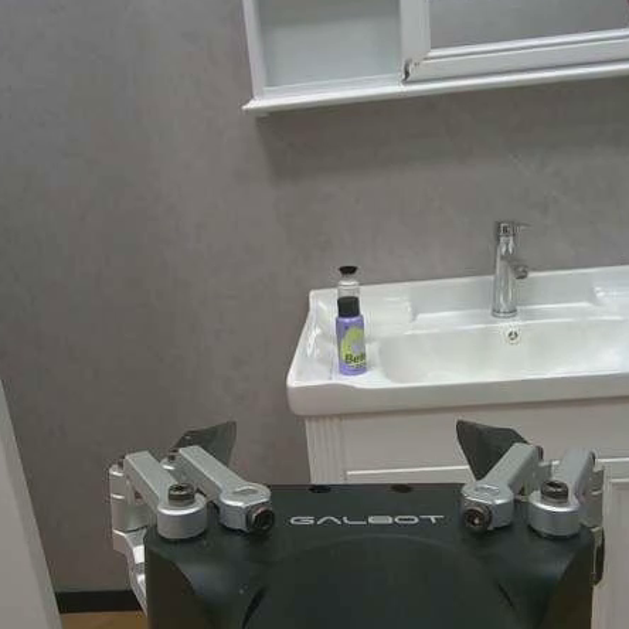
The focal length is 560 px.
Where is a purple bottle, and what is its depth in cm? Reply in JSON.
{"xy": [350, 322], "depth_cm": 84.5}
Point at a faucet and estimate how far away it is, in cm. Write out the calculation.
Location: (510, 268)
Opposite edges: (509, 316), (512, 222)
Apparent size = √((512 − 509)² + (316 − 222)²) = 94 px
Actual size ≈ 18.8 cm
Distance = focal length × actual size ÷ apparent size = 560 × 18.8 ÷ 94 = 112.0 cm
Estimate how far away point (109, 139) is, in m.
1.137
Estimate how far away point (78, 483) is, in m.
1.344
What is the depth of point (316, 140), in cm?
111.0
